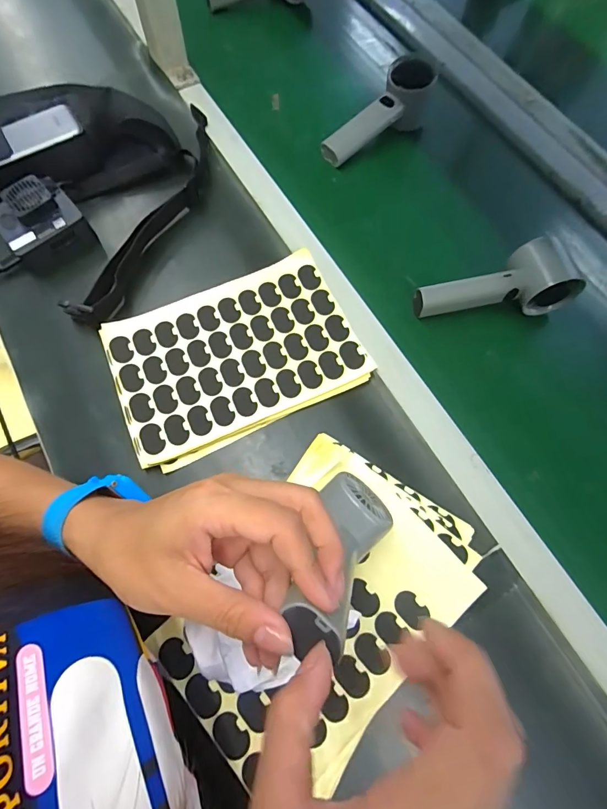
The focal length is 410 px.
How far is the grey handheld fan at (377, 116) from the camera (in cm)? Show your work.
Endpoints: (429, 62), (335, 168)
Actual span ≈ 16.8 cm
Apparent span = √((429 − 335)² + (168 − 62)²) = 142 px
Depth = focal length × actual span / apparent span = 410 × 16.8 / 142 = 48.5 cm
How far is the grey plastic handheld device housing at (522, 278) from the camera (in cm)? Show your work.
Endpoints: (417, 318), (567, 254)
Actual span ≈ 16.2 cm
Apparent span = √((567 − 417)² + (318 − 254)²) = 163 px
Depth = focal length × actual span / apparent span = 410 × 16.2 / 163 = 40.7 cm
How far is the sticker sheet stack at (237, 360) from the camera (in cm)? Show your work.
Endpoints: (121, 409), (347, 320)
Actual span ≈ 23.5 cm
Apparent span = √((347 − 121)² + (409 − 320)²) = 243 px
Depth = focal length × actual span / apparent span = 410 × 23.5 / 243 = 39.7 cm
